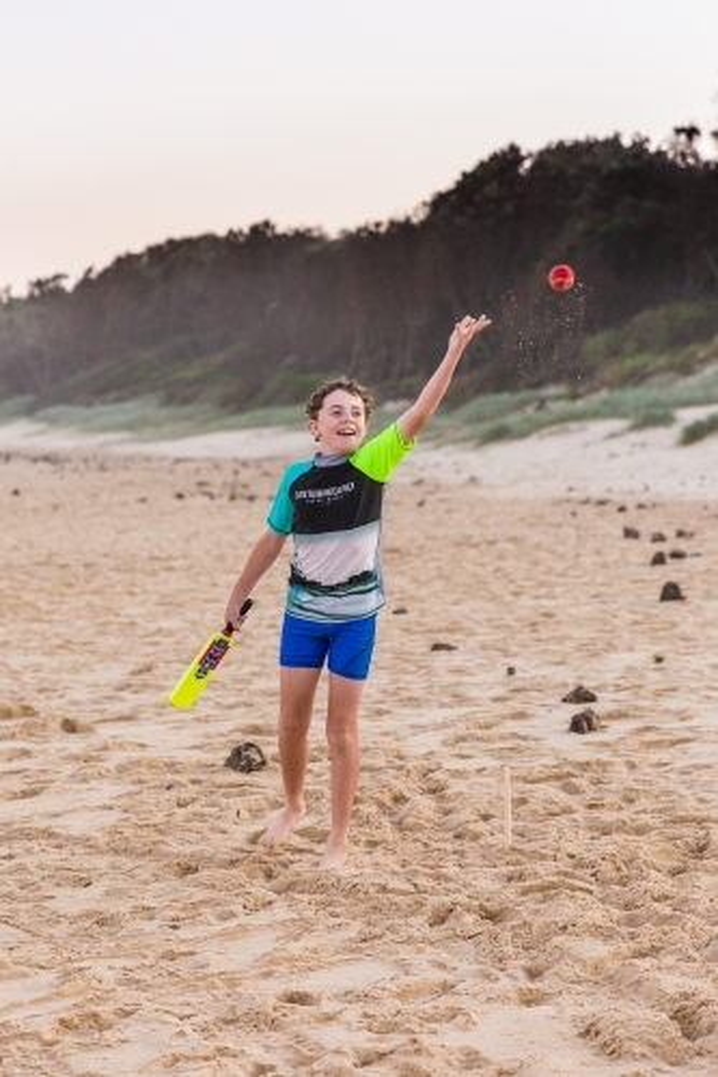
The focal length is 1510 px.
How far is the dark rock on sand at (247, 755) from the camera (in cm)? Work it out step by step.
Edges: (225, 760), (266, 760)
Actual size ~ 18.7 cm
Size in the image = 266 - 225 = 41 px
Depth = focal length * actual size / size in the image = 1510 * 18.7 / 41 = 688.7 cm
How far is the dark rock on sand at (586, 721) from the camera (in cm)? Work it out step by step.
Edges: (569, 725), (600, 725)
Actual size ~ 15.0 cm
Size in the image = 600 - 569 = 31 px
Depth = focal length * actual size / size in the image = 1510 * 15.0 / 31 = 730.6 cm
